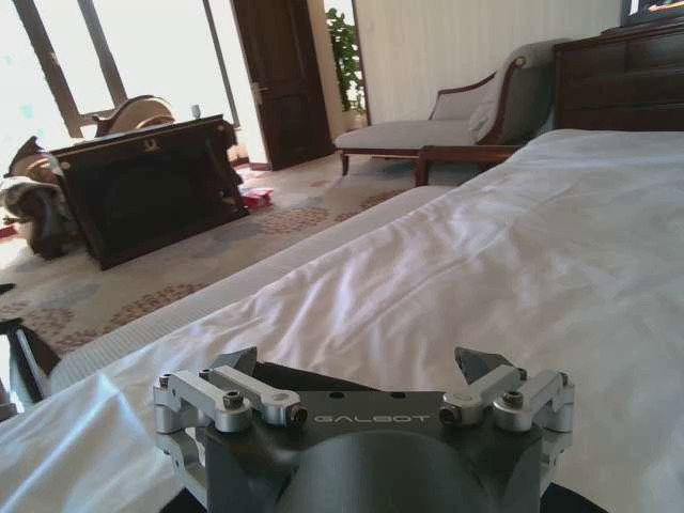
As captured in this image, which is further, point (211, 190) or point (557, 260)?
point (211, 190)

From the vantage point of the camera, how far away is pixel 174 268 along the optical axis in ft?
8.67

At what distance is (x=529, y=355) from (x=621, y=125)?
264.3cm

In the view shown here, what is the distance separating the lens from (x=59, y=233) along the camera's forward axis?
126.31 inches

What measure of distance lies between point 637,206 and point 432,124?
294.9cm

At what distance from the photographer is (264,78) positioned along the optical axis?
183.62 inches

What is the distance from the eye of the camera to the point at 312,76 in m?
5.00

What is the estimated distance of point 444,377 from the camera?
45.6 cm

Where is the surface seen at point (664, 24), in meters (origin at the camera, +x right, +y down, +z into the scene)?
(1.716, -1.240, 2.187)

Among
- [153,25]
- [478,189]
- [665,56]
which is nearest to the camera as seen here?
[478,189]

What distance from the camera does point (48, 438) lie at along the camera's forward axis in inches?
18.73

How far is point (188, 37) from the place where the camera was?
15.782 feet

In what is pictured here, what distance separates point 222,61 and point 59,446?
530.9 cm

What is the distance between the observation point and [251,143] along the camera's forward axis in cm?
510.1

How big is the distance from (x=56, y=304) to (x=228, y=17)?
11.572ft

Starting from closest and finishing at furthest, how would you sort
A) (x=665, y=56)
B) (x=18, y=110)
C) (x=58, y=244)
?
(x=665, y=56) → (x=58, y=244) → (x=18, y=110)

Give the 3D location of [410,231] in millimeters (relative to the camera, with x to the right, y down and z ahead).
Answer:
(152, -59, 868)

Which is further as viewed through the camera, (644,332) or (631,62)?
(631,62)

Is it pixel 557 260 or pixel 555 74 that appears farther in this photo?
pixel 555 74

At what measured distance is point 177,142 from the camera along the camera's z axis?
297.0 centimetres

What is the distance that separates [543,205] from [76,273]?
3053 millimetres

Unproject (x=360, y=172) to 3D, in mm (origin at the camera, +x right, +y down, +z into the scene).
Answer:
(229, -858, 4114)

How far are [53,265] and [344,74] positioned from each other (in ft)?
12.66
